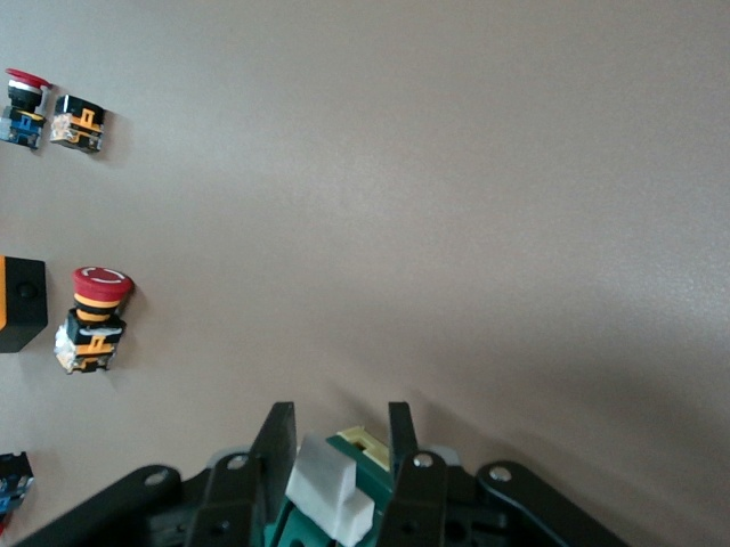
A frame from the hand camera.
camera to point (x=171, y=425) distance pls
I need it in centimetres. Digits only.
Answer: 28.7
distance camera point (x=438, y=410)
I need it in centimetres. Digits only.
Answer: 18.4
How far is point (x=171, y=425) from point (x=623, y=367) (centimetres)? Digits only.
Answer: 26.4
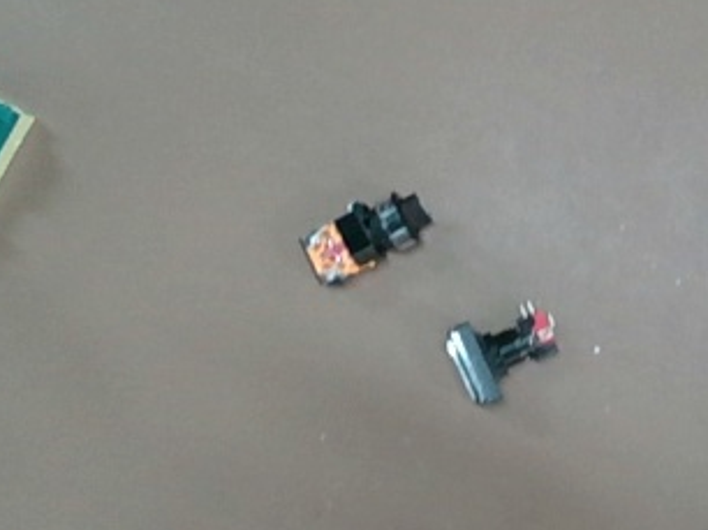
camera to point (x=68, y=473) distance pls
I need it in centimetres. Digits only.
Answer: 62.5
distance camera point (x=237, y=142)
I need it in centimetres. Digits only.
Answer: 60.8
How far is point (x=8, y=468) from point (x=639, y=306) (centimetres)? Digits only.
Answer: 42.7
